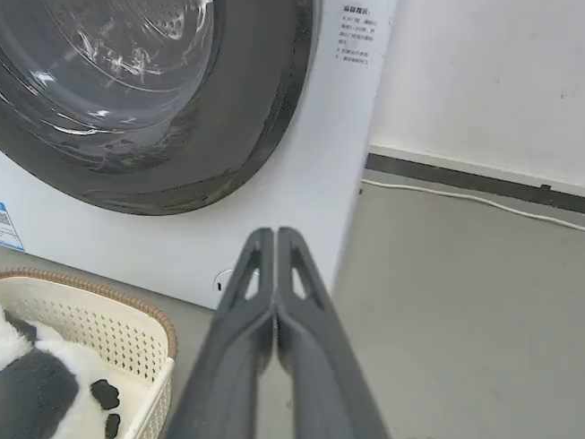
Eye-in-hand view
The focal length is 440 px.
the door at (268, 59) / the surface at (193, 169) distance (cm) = 15.0
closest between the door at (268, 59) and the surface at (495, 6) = door at (268, 59)
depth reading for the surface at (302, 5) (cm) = 32.8
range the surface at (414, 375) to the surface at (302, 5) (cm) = 55.2
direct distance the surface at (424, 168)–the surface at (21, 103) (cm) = 82.7
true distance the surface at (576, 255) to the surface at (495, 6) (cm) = 51.0
